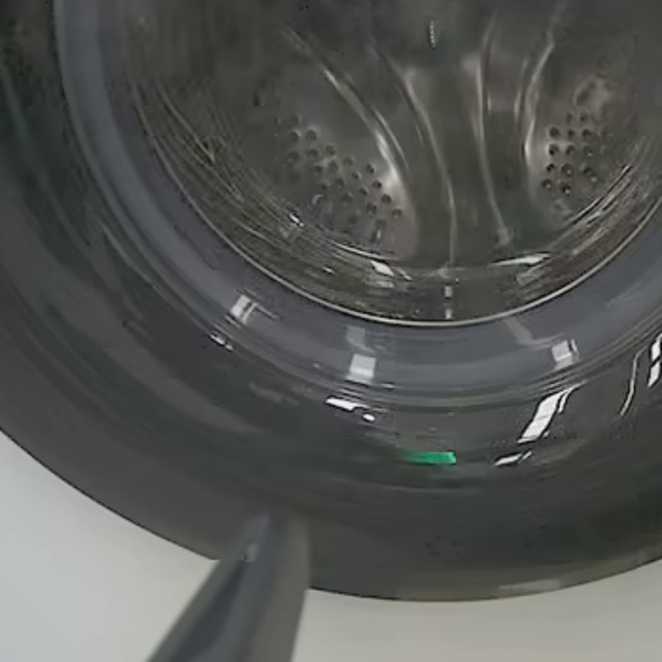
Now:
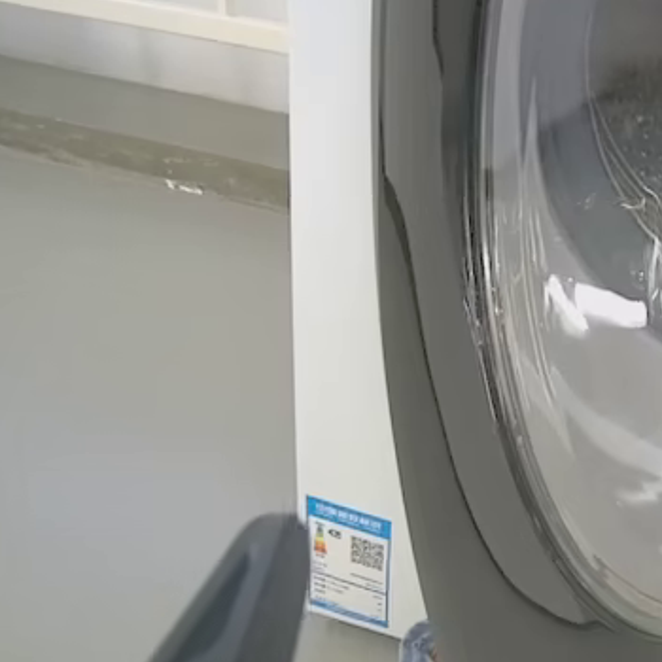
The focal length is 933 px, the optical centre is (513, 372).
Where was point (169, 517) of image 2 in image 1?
out of view
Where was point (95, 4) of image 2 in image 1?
out of view
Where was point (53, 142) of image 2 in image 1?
out of view
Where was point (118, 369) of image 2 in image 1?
out of view
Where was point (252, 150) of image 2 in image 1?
out of view
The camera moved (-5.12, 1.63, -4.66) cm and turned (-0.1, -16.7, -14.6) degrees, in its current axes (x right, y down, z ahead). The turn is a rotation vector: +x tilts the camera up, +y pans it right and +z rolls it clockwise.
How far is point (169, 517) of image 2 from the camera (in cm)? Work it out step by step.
Match in image 1: out of view, so can't triangulate
Estimated depth ≈ 77.9 cm
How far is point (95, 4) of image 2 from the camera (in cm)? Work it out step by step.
Match in image 1: out of view, so can't triangulate
Estimated depth ≈ 126.9 cm
